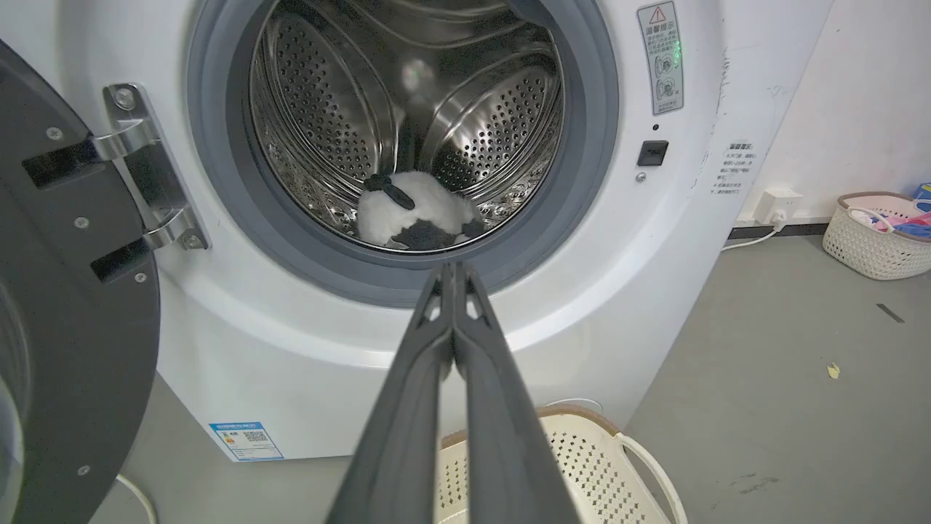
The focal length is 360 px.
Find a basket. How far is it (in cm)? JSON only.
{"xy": [609, 493], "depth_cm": 45.6}
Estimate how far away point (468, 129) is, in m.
0.68
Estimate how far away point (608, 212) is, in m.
0.34
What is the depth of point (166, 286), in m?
0.33
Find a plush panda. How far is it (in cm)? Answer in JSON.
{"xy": [415, 217], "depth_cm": 46.3}
